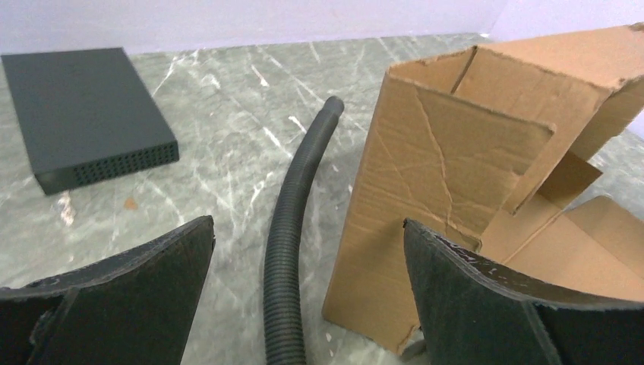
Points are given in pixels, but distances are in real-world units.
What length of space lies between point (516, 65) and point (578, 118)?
0.111ft

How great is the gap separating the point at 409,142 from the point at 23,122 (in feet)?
0.961

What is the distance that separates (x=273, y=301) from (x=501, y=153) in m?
0.161

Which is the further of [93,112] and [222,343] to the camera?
[93,112]

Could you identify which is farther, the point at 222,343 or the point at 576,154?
the point at 576,154

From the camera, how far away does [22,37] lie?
32.3cm

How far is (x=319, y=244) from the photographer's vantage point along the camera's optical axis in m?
0.273

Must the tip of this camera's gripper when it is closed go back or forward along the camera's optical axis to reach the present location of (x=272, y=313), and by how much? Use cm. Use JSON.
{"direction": "forward", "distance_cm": 5.9}

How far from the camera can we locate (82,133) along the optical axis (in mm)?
259

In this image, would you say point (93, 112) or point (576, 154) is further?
point (576, 154)

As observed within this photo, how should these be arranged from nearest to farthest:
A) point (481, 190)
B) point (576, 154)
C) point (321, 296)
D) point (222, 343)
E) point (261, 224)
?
point (481, 190) < point (222, 343) < point (321, 296) < point (261, 224) < point (576, 154)

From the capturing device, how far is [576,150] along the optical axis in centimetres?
38.0

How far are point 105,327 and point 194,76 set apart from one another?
0.364m

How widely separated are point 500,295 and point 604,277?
1.178 feet

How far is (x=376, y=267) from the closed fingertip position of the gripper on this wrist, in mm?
53

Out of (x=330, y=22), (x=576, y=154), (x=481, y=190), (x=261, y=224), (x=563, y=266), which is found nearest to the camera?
(x=481, y=190)

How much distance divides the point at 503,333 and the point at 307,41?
1.706ft

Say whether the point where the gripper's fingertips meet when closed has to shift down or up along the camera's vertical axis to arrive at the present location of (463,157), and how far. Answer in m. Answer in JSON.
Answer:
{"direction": "up", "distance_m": 0.028}

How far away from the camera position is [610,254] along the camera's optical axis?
347 mm

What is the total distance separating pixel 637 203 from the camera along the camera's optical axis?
17.06 inches

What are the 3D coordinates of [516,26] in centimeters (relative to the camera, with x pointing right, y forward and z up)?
(44.9, 74.4, 36.3)

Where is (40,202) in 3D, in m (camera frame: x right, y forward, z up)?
(-0.207, 0.239, -0.013)

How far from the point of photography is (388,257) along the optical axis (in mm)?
170

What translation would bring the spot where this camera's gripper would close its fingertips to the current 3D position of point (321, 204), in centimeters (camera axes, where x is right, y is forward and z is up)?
(0.7, 15.3, -0.1)

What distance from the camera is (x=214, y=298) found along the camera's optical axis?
22.4 cm

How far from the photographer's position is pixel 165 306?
0.103m

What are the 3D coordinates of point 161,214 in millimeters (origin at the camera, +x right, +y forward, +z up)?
(-126, 256, -23)
